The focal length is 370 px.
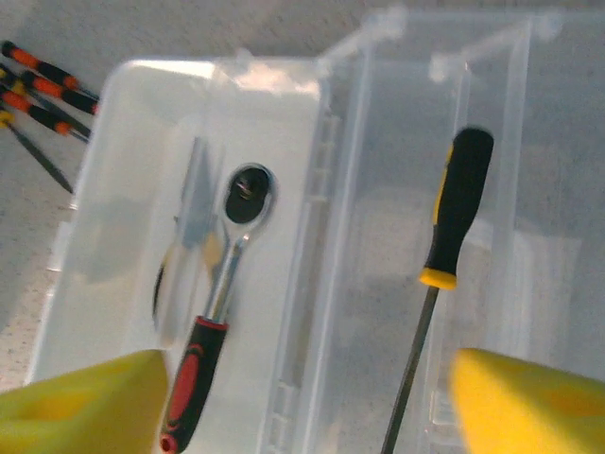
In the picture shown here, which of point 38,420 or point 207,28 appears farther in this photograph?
point 207,28

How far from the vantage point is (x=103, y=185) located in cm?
25.0

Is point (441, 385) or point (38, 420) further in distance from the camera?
point (441, 385)

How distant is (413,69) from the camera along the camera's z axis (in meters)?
0.18

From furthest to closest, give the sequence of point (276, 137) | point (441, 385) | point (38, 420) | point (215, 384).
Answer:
point (276, 137) > point (215, 384) > point (441, 385) > point (38, 420)

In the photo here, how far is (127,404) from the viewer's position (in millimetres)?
71

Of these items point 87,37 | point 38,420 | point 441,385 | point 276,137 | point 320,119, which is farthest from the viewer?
point 87,37

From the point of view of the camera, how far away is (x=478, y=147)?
0.447 feet

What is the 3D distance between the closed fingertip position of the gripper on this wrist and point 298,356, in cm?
17.2

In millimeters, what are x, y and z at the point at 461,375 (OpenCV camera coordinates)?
(36, 34, 85)

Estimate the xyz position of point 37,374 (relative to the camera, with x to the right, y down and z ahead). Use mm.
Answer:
(-163, 88, 224)

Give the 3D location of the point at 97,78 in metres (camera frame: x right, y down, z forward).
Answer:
(-0.193, -0.142, 0.344)

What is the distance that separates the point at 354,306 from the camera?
0.838ft

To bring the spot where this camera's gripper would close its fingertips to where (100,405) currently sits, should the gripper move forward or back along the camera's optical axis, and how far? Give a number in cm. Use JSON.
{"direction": "back", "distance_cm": 2.8}

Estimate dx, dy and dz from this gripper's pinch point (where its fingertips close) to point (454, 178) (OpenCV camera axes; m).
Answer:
(0.054, -0.054, 0.044)

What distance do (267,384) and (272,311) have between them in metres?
0.05

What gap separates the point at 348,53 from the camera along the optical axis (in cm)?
17.9

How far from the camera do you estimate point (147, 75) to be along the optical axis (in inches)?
10.01

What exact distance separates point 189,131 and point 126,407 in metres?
0.27

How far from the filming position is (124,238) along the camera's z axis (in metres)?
0.28

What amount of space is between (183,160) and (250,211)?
0.14 meters

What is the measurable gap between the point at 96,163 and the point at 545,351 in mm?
311

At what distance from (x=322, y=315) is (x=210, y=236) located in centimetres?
17.3

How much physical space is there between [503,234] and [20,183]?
1.347 ft

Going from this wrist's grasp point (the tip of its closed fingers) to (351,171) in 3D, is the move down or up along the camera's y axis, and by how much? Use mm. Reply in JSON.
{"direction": "up", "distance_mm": 57}

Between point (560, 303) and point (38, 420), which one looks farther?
point (560, 303)

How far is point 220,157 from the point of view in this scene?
0.30 m
